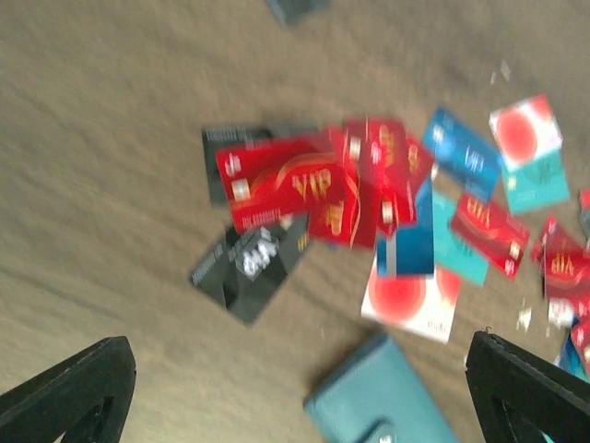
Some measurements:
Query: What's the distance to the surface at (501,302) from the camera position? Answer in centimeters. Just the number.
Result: 31.8
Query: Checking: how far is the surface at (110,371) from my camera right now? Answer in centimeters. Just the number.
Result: 8.3
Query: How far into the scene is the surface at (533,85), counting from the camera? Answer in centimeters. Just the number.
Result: 36.1
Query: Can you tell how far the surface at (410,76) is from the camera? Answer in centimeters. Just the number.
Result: 30.8
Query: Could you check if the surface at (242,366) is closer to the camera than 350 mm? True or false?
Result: True.
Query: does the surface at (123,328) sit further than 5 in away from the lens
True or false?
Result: True.
